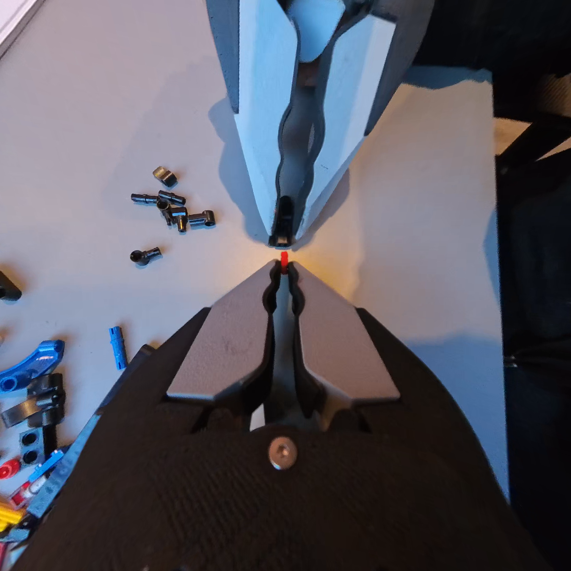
Tell me the distance from the viewpoint to the surface at <79, 53>. Measure in millimetres. Leave out the unit.
Answer:
172
How far away does the surface at <501, 433> sit from the point where this was shot, in millimetres? Leave out the unit.
Answer:
154
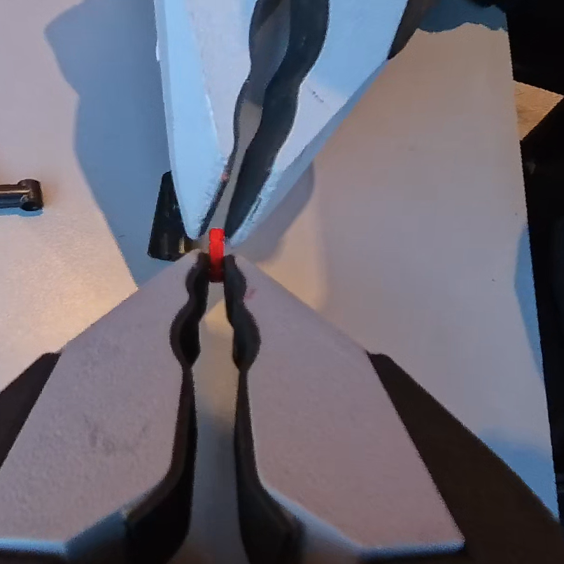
Tell me the distance from the viewpoint to the surface at <554, 442>. Measure in millimetres. Leave out the unit.
Answer:
225
How far away does the surface at <425, 25> sit from the point where this was shot, in millimetres? Leave out the unit.
Answer:
287
